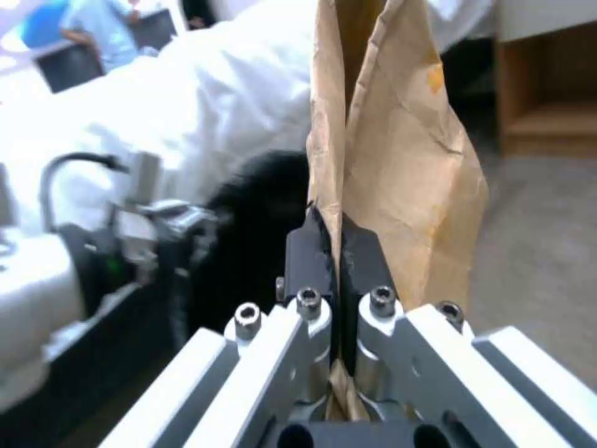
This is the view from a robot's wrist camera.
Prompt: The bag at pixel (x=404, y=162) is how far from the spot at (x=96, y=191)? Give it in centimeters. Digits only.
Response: 44.1

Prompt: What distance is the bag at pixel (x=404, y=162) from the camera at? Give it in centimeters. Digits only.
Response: 15.5

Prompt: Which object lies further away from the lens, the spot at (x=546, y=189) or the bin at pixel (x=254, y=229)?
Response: spot at (x=546, y=189)

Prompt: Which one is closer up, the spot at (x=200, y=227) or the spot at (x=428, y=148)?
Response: spot at (x=428, y=148)

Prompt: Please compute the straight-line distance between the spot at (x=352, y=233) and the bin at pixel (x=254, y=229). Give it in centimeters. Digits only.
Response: 50.9

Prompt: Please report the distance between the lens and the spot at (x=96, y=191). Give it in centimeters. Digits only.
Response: 42.8

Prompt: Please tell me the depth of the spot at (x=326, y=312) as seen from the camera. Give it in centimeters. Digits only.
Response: 9.2

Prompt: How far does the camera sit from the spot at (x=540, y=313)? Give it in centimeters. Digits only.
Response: 57.6

